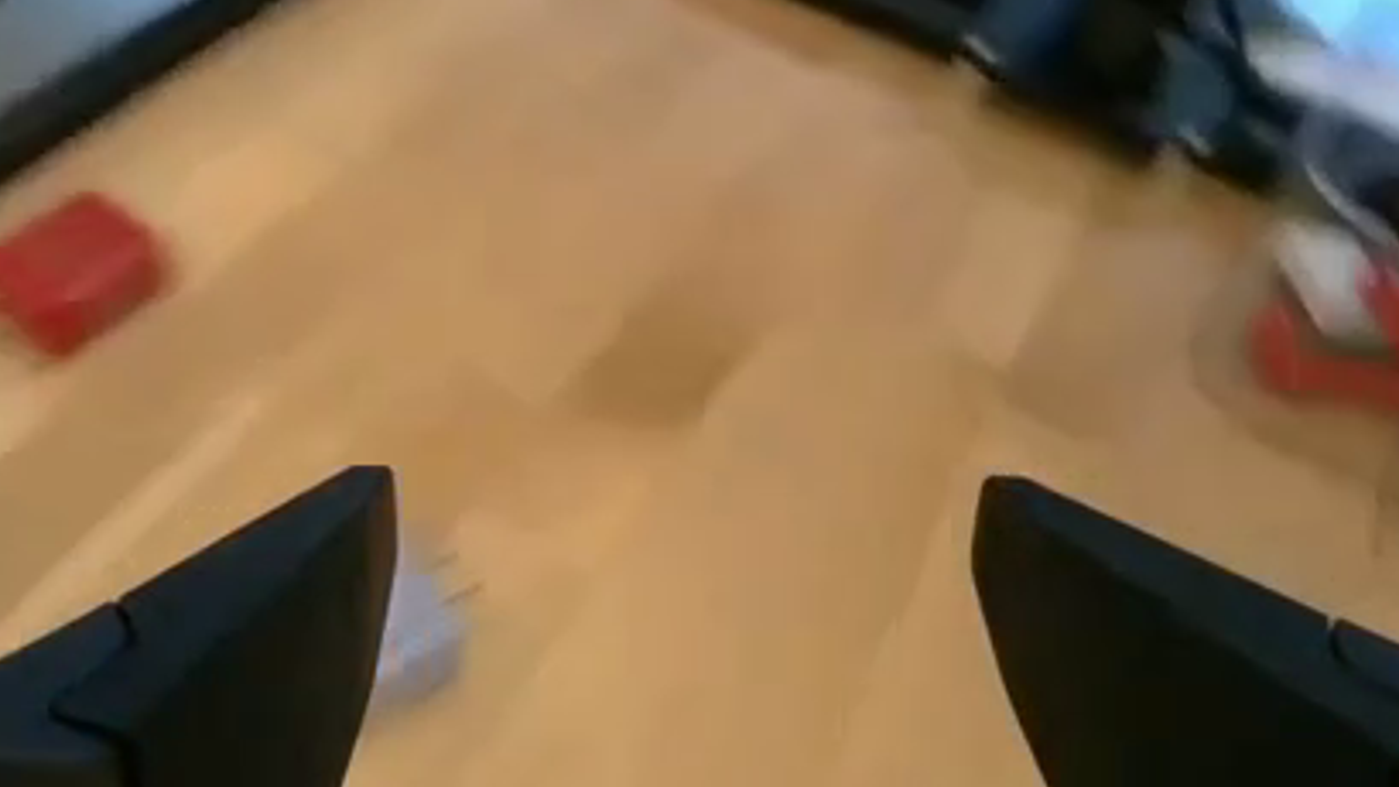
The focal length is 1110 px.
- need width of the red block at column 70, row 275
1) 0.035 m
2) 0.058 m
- 2)
